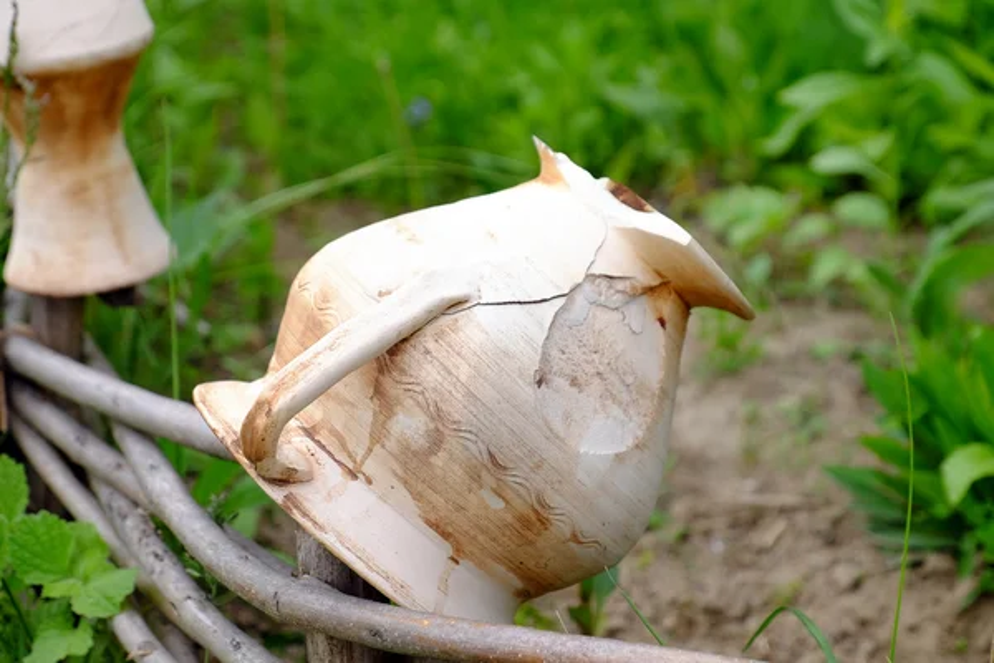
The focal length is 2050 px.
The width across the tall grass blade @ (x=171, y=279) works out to 4mm.
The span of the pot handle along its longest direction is 121mm.
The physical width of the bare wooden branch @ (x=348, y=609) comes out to 18mm.
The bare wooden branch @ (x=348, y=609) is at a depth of 910mm.
